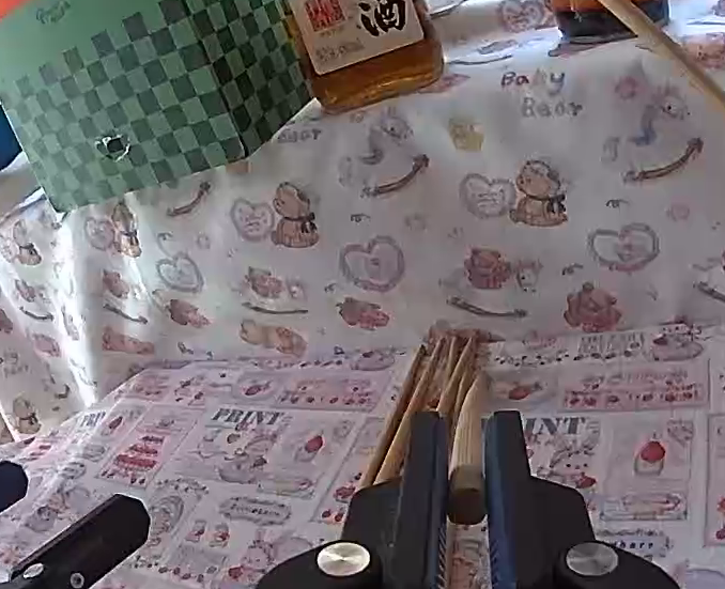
**Question:** How much distance lies between the surface at (x=80, y=371) and the surface at (x=367, y=228), point to point in m? Tell me briefly.
**Answer:** Somewhere around 0.310 meters.

**Question:** Checking: how far is the surface at (x=466, y=258) from the surface at (x=8, y=279) in m? Tell me briefly.
**Answer:** Estimated: 0.400 meters.

**Question:** Quick one: depth of the surface at (x=77, y=397) in m? Answer in a sentence.
**Answer:** I'd say 0.559 meters.

**Question:** How far from the surface at (x=77, y=397) is the surface at (x=496, y=291) in m? Tell me briefly.
**Answer:** Around 0.411 meters.

**Question:** I need to know which of the surface at (x=496, y=291) and the surface at (x=8, y=279) is farther from the camera. Tell me briefly.
**Answer:** Looks like the surface at (x=8, y=279).

